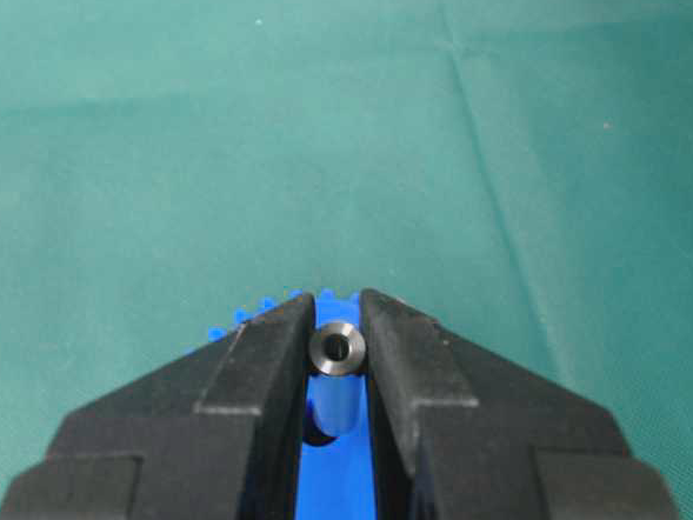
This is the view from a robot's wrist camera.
Where along the depth axis is pixel (360,126), counting from the camera (m)? A rough figure will do. -> 0.29 meters.
Roughly how far is pixel (31,144) from pixel (511,270) in the actual scene (m)? A rough figure will do. -> 0.18 meters.
Along the optical axis, what's the offset from pixel (511,270) to pixel (562,64) (m)? A rough figure will do. -> 0.04 meters.
Looking at this photo, what's the depth of pixel (31,144) (m)? A rough figure will do. -> 0.28 meters.
Estimate depth: pixel (192,5). Give it in m. A rough figure will do. -> 0.31 meters.
What distance separates pixel (255,114) from the camera (m)? A rough figure will do. -> 0.29 meters.
